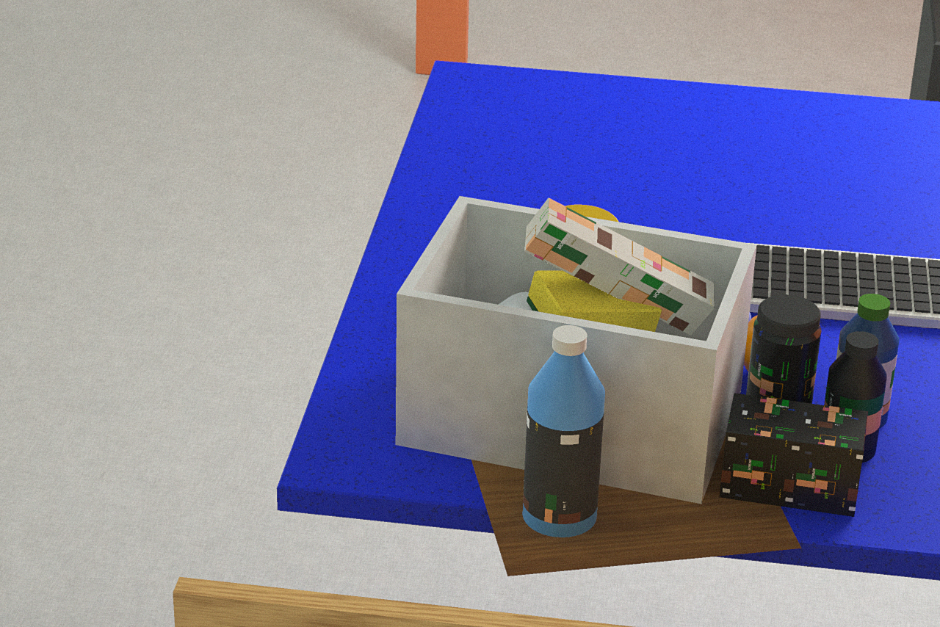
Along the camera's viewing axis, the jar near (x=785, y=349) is 2.03 m out.
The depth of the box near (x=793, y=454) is 1.99 m.
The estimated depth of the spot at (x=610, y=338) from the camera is 1.96 m.
